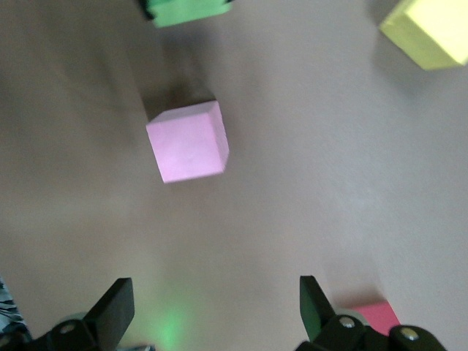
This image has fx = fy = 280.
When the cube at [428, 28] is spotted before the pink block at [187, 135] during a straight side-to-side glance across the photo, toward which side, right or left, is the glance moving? left
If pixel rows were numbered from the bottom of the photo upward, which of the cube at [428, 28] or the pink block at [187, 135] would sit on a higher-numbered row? the cube
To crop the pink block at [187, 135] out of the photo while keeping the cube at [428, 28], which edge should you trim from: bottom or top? bottom
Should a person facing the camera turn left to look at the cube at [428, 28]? yes
